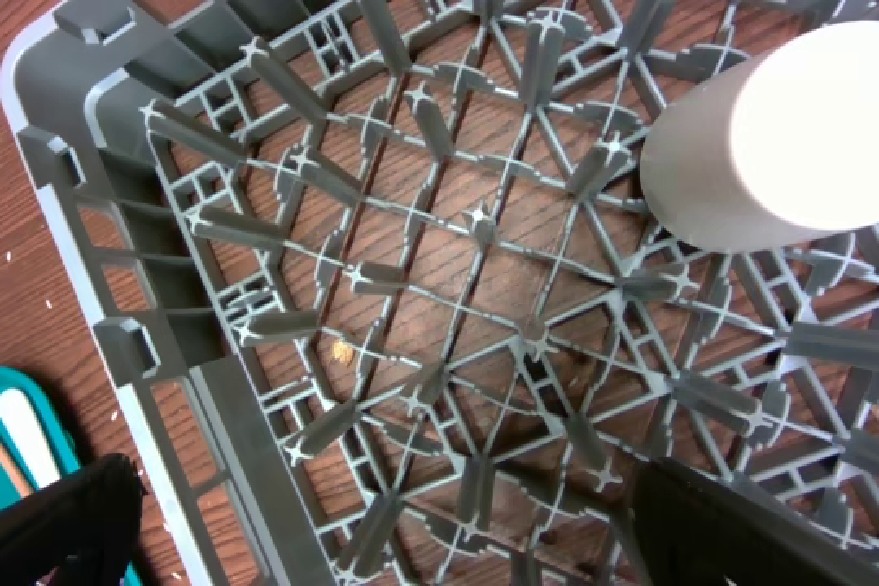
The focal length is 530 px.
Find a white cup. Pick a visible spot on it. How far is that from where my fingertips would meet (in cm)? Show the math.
Where the fingertips would meet: at (384, 484), depth ≈ 9.5 cm
White cup: at (775, 157), depth ≈ 15.8 cm
Forward = object depth - fingertip depth = 15.8 - 9.5 = 6.3 cm
Right of the fingertips ≈ 11.8 cm
Down from the fingertips ≈ -7.5 cm
Straight-line distance = sqrt(forward^2 + right^2 + down^2) = sqrt(6.3^2 + 11.8^2 + (-7.5)^2) = 15.3 cm
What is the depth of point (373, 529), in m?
0.24
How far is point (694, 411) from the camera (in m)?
0.25
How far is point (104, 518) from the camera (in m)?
0.08
